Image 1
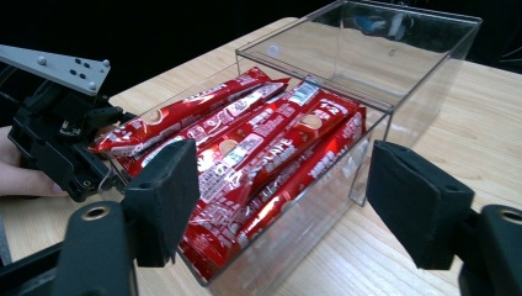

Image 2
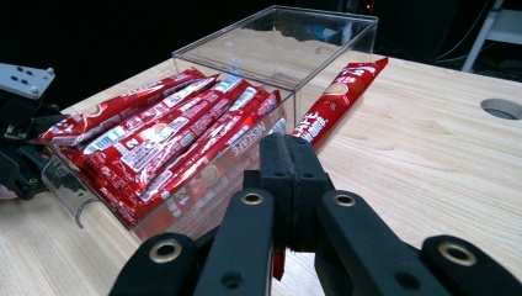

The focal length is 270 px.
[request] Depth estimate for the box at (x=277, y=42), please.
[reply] 41.4 centimeters
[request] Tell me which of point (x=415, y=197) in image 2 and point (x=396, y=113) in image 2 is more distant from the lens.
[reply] Point (x=396, y=113) in image 2
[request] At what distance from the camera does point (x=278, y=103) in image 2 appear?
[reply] 22.9 centimeters
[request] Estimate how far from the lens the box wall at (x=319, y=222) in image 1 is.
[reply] 19.5 centimeters
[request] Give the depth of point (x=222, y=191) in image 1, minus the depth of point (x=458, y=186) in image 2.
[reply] -11.2 centimeters
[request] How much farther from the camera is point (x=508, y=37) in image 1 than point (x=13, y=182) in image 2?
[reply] 93.8 centimeters
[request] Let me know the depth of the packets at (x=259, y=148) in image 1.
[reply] 16.6 centimeters
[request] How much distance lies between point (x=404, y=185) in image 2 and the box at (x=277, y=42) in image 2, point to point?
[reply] 27.5 centimeters
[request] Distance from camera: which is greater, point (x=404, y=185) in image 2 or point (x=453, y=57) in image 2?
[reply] Point (x=453, y=57) in image 2
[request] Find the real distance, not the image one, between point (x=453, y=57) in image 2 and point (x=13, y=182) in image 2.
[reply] 213.4 centimeters
